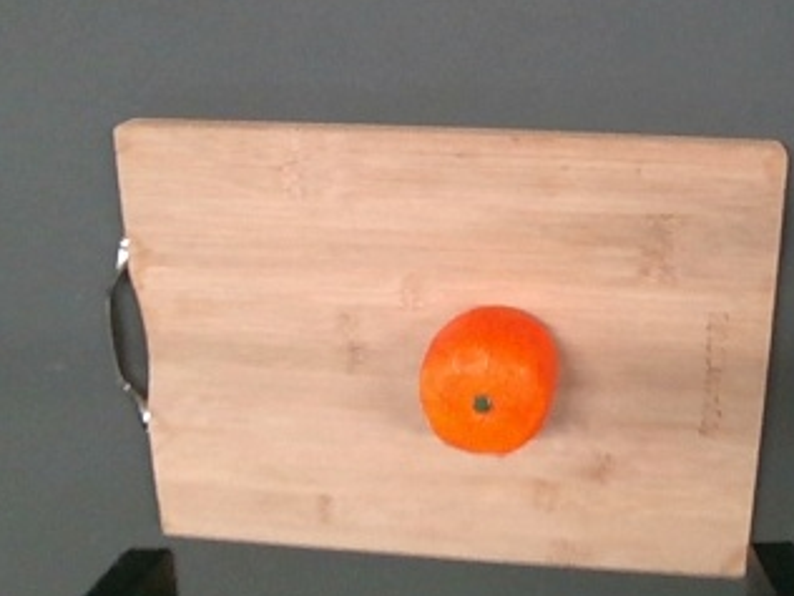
Which one would leave more free room on a small plate if set down on it, the cutting board at (305,255) or the orange at (488,373)? the orange
If each had a box made to fit it snugly and you swapped their boxes, which would rattle around loosely, the cutting board at (305,255) or the orange at (488,373)? the orange
